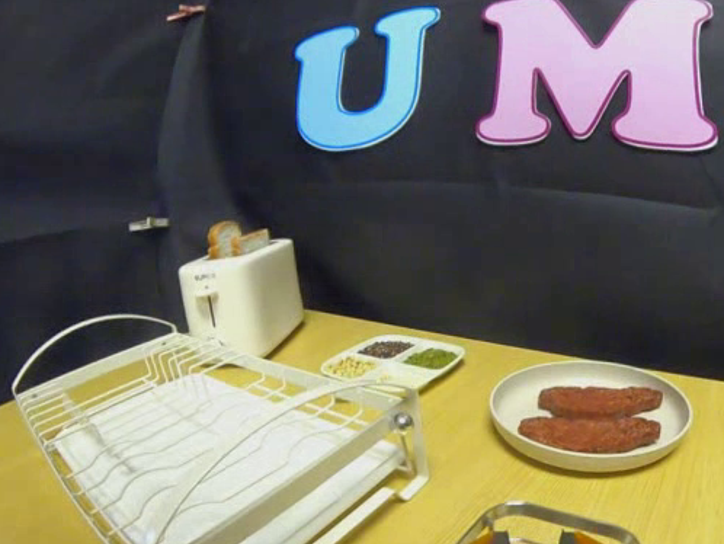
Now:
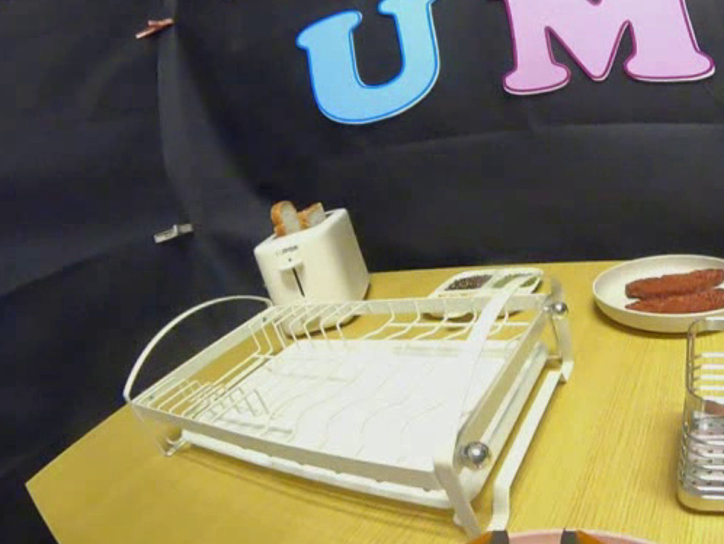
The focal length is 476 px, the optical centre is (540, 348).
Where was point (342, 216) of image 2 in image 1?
[282, 247]
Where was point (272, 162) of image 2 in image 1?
[250, 172]
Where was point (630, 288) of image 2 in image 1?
[543, 397]
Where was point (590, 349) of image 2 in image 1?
[459, 466]
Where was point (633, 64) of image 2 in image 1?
[622, 124]
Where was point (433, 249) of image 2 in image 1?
[377, 298]
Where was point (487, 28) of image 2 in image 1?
[475, 63]
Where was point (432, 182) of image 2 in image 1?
[386, 227]
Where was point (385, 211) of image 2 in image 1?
[339, 248]
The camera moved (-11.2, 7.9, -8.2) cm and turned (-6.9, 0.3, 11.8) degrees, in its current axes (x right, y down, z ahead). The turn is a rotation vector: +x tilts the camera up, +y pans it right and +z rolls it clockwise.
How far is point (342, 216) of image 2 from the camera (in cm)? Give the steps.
Match in image 1: (282, 247)
Lens distortion: too large to triangulate
Estimated depth ~ 66.8 cm
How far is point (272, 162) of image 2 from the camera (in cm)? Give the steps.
Match in image 1: (250, 172)
Lens distortion: too large to triangulate
Estimated depth ~ 79.3 cm
